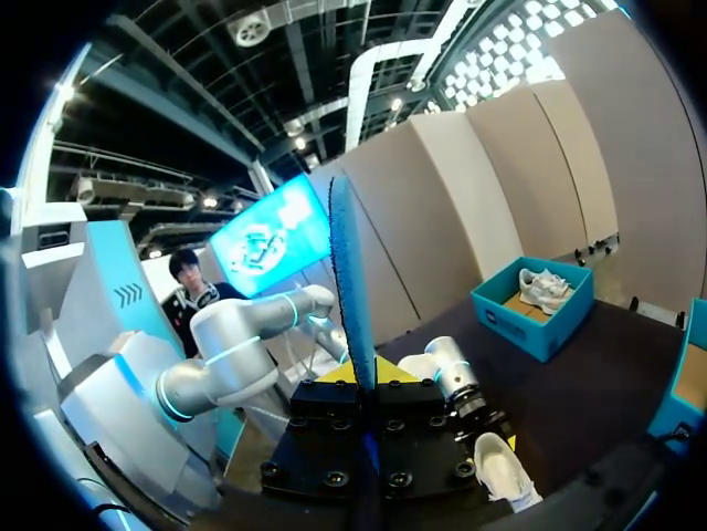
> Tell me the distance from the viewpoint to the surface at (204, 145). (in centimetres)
382.6
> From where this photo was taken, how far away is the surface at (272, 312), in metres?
0.473
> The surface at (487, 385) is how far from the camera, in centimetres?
54.9
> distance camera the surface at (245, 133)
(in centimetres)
438.5
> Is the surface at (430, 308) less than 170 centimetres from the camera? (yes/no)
No.
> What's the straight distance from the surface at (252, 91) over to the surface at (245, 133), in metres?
1.298
